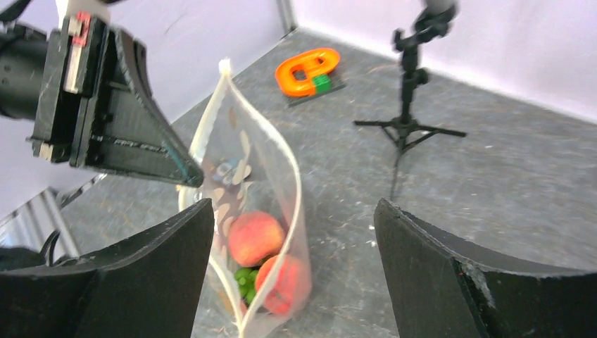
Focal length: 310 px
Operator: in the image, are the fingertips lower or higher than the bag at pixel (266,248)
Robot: In the image, the fingertips appear higher than the bag at pixel (266,248).
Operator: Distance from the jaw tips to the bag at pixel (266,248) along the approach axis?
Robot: 0.081 metres along the approach axis.
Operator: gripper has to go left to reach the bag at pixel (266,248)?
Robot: Yes
